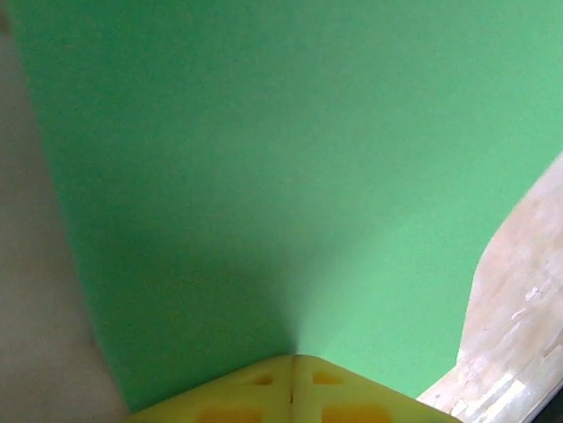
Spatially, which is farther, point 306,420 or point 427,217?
point 427,217

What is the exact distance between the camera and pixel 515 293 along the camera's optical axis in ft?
0.533

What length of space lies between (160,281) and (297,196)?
27 millimetres

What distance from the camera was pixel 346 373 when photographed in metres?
0.081

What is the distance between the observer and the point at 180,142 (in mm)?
59

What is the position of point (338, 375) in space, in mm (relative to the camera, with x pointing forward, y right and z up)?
(80, 10, -30)

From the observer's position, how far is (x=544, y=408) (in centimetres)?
31.5

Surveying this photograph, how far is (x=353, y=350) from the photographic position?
0.357ft

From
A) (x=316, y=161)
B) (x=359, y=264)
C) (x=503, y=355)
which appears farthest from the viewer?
(x=503, y=355)

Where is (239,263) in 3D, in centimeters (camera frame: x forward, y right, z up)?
(7.5, -0.7, -0.9)

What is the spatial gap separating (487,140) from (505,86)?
0.013 m

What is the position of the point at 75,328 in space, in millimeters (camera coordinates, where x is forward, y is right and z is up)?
(59, -27, -15)

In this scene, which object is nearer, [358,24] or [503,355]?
[358,24]

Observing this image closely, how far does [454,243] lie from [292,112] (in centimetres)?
7.0

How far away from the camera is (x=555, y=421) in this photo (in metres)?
0.321

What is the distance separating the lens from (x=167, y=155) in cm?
5.9

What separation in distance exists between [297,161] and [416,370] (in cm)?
9.3

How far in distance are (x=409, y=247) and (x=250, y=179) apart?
53mm

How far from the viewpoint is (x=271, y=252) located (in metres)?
0.079

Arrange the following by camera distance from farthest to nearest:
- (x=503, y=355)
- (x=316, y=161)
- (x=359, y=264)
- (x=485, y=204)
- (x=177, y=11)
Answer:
1. (x=503, y=355)
2. (x=485, y=204)
3. (x=359, y=264)
4. (x=316, y=161)
5. (x=177, y=11)

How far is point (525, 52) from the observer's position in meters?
0.099

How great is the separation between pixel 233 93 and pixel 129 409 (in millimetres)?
52

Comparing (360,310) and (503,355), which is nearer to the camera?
(360,310)
